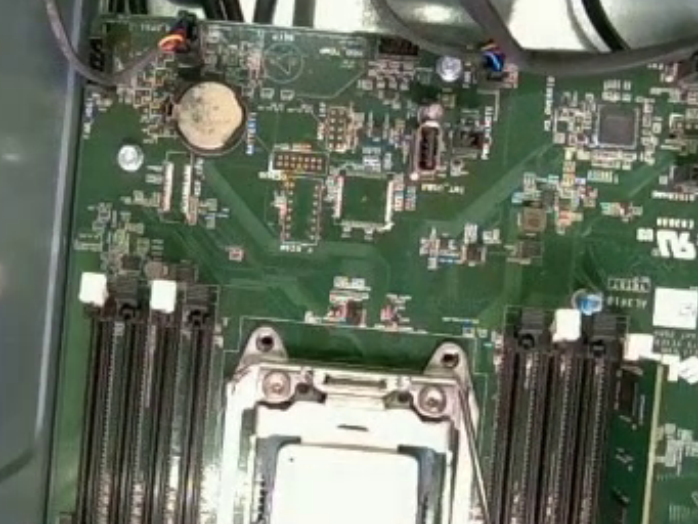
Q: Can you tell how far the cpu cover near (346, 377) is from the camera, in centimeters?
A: 24.2 cm
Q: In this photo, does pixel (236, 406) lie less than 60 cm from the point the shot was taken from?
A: yes
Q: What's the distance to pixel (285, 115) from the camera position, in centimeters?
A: 24.6 cm
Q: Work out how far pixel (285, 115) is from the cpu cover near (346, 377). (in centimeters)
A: 8.1 cm
